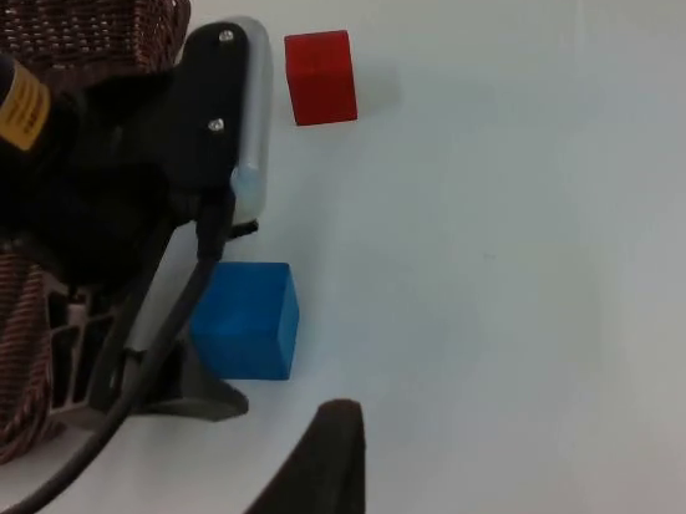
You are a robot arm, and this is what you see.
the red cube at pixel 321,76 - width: 4.8 centimeters
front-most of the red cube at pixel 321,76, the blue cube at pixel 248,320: the blue cube
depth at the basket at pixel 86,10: 59.8 centimeters
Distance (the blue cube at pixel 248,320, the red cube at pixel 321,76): 21.8 centimeters
